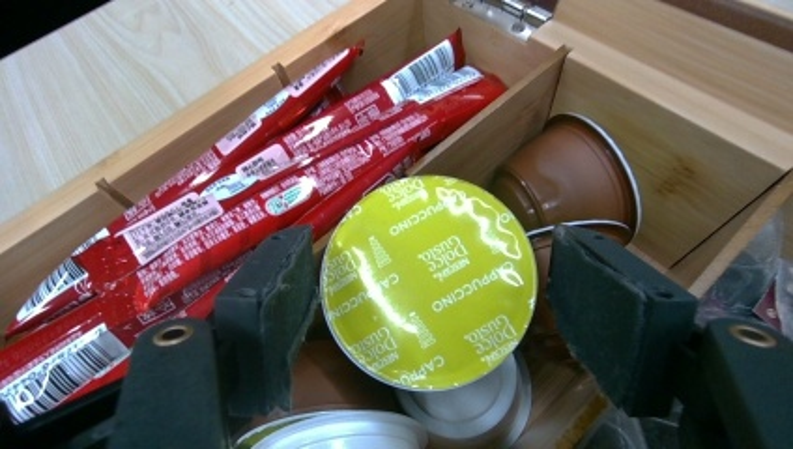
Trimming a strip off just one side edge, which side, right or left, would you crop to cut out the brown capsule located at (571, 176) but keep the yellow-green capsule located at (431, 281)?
right
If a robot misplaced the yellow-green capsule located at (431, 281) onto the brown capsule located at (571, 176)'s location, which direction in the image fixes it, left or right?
left
